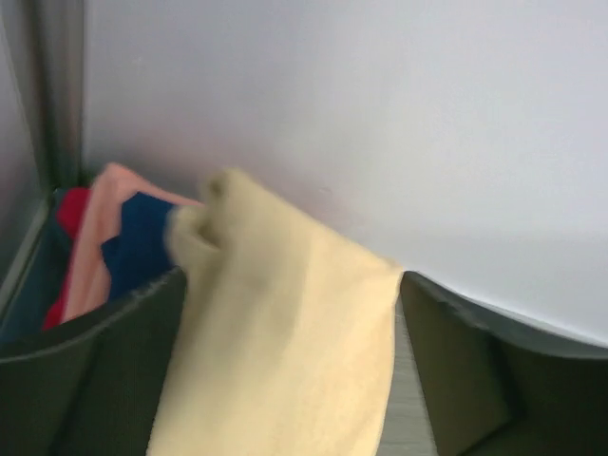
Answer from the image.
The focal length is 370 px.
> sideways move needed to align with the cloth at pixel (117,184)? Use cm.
Left by 12.8 cm.
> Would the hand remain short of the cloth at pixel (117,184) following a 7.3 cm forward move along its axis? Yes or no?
Yes.
